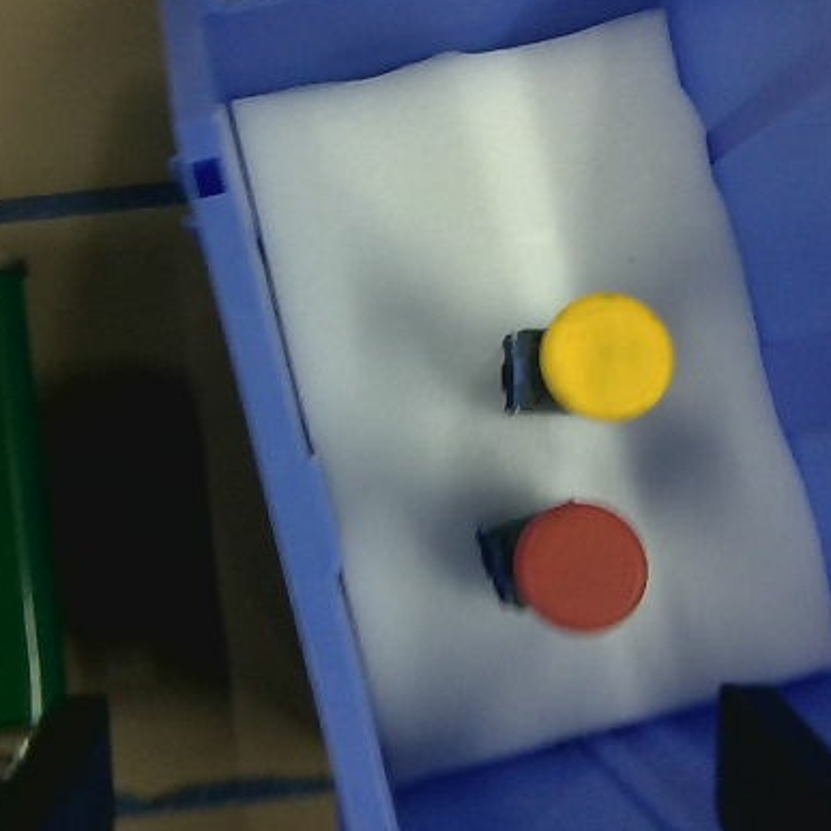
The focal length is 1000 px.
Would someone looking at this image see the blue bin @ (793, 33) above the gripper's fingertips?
yep
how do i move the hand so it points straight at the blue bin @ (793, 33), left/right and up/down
0.146 metres right, then 0.146 metres up
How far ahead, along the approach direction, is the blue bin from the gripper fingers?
0.201 metres
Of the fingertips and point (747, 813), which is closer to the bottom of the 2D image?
point (747, 813)
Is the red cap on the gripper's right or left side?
right
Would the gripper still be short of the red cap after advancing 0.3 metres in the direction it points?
nope
